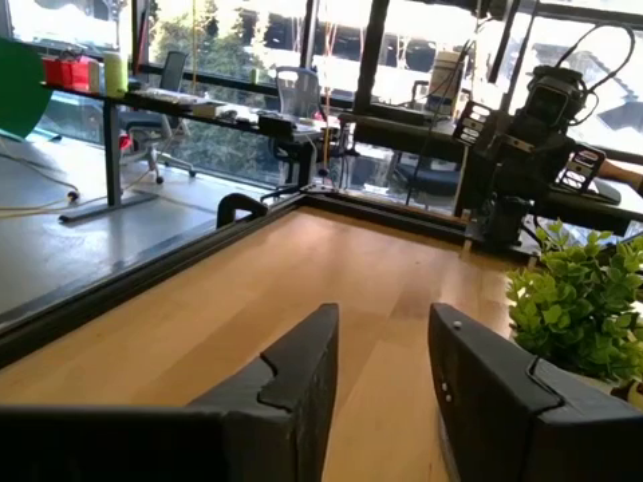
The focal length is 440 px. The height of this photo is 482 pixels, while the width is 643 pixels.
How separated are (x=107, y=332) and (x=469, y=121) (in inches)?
19.54

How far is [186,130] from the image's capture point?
127.58 inches

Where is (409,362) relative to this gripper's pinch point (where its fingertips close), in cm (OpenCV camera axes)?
(6.4, 9.1, 28.5)

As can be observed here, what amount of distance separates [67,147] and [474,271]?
13.751ft

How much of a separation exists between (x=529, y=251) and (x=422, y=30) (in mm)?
1200

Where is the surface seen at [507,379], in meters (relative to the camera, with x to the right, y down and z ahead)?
(0.029, 0.021, 0.065)

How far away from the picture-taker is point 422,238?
0.755 metres

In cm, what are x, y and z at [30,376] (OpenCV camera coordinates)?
(-20.9, 9.8, 32.0)

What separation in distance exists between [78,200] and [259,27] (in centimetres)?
165.3

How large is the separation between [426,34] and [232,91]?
1667 mm

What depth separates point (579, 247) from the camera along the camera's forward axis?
303 mm

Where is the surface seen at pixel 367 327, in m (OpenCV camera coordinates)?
(0.048, 0.088, 0.441)

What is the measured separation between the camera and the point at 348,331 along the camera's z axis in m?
0.431

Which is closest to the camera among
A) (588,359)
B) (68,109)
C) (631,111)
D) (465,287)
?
(588,359)

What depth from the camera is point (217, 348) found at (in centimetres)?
37.8

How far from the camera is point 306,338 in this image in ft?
0.270

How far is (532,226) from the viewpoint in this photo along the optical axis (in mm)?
732

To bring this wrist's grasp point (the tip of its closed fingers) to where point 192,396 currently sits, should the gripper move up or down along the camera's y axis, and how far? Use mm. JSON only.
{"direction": "down", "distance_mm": 94}

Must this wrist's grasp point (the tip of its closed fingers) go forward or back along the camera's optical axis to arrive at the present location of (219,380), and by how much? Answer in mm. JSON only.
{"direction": "forward", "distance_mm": 232}

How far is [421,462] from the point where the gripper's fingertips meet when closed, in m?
0.228

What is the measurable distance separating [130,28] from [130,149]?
865mm

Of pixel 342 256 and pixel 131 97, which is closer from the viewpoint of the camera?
pixel 342 256

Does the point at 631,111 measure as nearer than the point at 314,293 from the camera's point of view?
No

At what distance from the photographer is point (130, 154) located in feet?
11.353

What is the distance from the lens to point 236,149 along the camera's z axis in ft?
10.363

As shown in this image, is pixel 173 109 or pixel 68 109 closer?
pixel 173 109

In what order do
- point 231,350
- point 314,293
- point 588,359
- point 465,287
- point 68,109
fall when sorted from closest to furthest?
point 588,359 → point 231,350 → point 314,293 → point 465,287 → point 68,109
